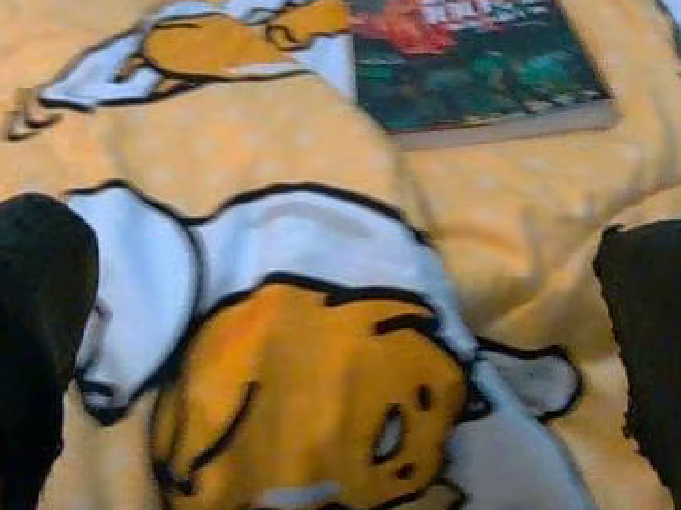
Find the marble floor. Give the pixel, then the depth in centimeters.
Not in this picture.
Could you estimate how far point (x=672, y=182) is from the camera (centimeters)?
40.2
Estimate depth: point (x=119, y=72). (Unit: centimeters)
43.3
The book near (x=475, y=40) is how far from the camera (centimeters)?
47.9
